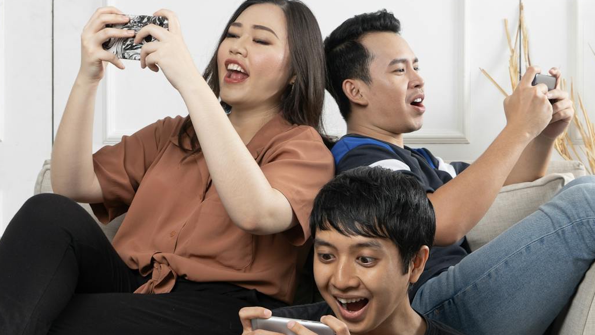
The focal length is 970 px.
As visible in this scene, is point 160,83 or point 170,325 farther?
point 160,83

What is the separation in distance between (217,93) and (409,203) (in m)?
0.79

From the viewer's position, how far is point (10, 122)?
8.78 ft

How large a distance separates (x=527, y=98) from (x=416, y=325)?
627 millimetres

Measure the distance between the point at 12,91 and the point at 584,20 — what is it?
1.57 meters

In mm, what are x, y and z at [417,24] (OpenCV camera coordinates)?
(330, -392, 2644)

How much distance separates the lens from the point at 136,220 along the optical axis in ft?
6.16

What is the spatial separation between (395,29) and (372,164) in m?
0.49

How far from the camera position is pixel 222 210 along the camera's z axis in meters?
1.77

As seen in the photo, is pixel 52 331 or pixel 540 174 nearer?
pixel 52 331

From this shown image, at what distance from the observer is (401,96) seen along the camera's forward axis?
6.75 ft

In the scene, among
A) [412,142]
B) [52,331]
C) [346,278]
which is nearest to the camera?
[346,278]

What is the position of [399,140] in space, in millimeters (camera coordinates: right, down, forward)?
(229, -60, 2147)

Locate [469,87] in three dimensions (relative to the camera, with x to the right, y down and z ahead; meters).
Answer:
(0.47, -0.22, 2.63)

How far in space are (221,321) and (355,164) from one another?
0.40 m

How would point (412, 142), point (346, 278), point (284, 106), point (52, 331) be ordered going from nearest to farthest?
point (346, 278), point (52, 331), point (284, 106), point (412, 142)

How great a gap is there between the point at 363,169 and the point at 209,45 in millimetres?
1322

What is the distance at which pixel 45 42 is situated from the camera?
268cm

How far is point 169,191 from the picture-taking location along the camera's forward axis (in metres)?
1.86

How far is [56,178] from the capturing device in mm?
1894

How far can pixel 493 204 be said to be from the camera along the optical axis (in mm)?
2072

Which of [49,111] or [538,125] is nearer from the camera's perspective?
[538,125]

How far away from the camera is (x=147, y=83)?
8.80 feet
